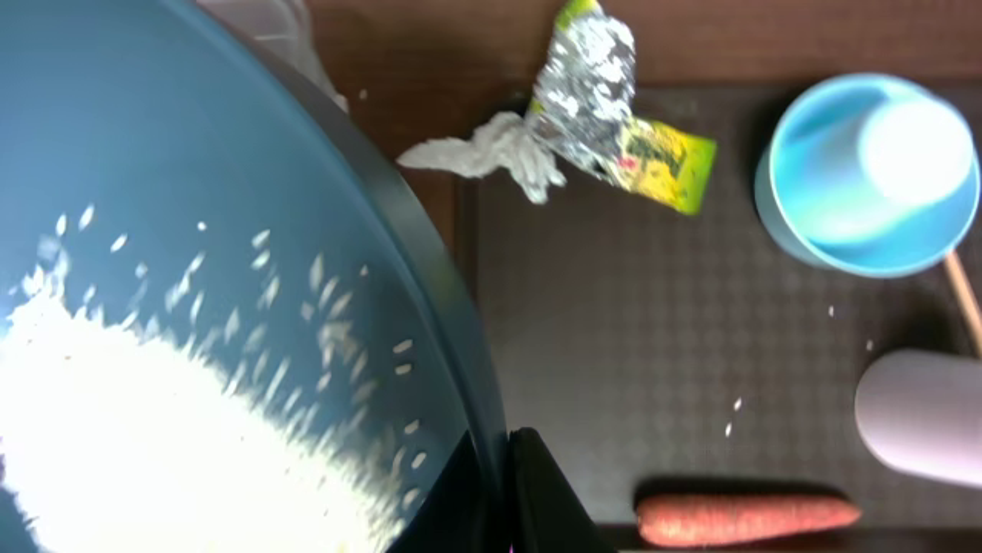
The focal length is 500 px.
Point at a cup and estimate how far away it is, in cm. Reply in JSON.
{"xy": [881, 163], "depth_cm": 25.1}
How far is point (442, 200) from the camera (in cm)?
34.5
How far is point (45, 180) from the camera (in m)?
0.120
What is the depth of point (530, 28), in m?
0.361
